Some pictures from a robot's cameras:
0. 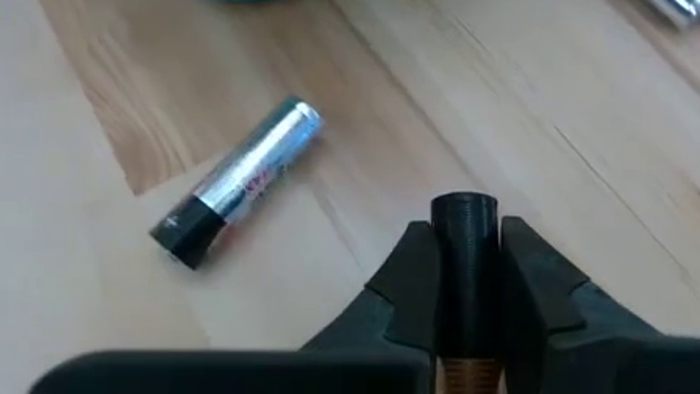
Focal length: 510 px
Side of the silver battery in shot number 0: left.
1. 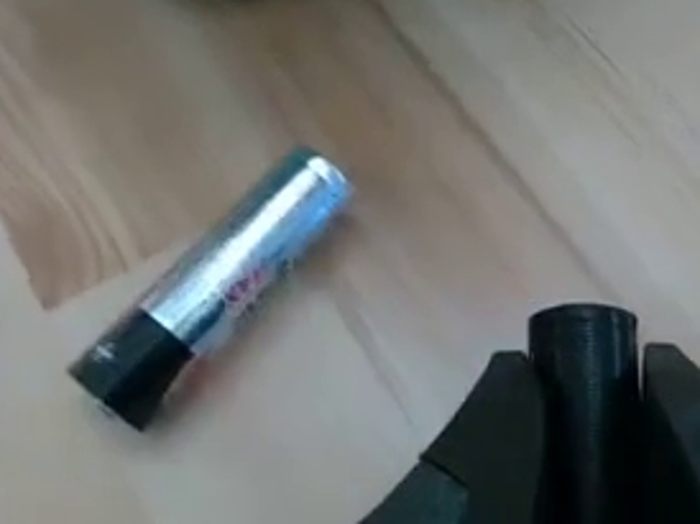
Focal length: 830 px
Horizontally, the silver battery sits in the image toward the left.
